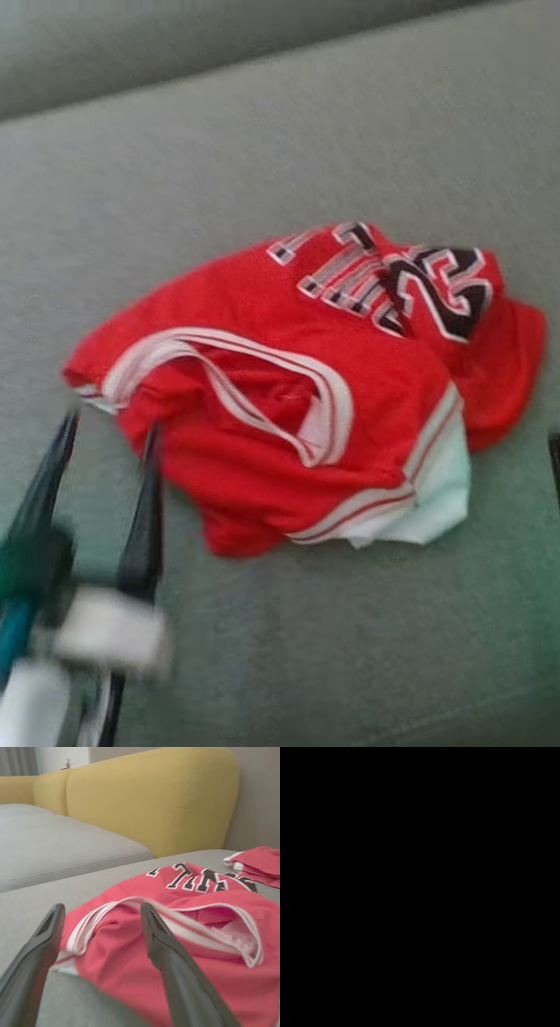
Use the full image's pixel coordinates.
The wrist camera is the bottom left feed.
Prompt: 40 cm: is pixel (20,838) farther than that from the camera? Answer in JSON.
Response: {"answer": true}

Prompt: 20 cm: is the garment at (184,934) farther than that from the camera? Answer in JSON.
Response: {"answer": false}

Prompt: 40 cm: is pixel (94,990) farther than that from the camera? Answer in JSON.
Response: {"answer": false}

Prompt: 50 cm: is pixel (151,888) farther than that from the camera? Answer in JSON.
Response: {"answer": false}

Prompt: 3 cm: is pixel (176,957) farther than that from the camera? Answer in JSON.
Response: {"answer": true}

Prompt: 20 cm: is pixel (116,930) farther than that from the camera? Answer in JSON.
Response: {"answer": false}

